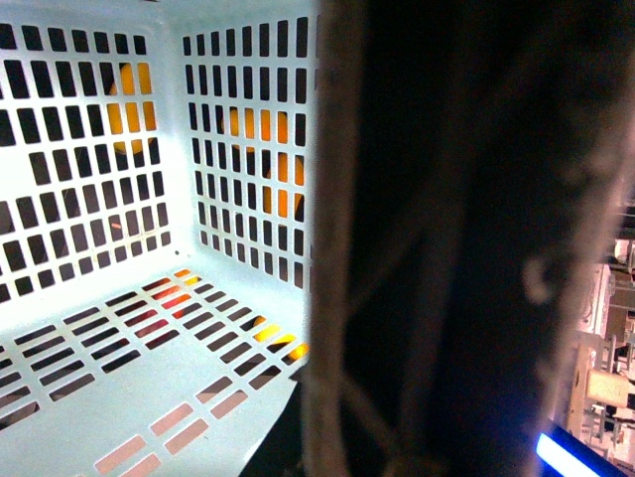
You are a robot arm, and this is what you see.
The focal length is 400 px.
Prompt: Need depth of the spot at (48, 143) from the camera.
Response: 250 millimeters

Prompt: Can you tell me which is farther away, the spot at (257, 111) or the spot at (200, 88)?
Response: The spot at (200, 88)

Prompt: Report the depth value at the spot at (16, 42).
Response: 221 millimeters

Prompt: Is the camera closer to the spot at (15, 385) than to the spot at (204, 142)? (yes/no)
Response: Yes

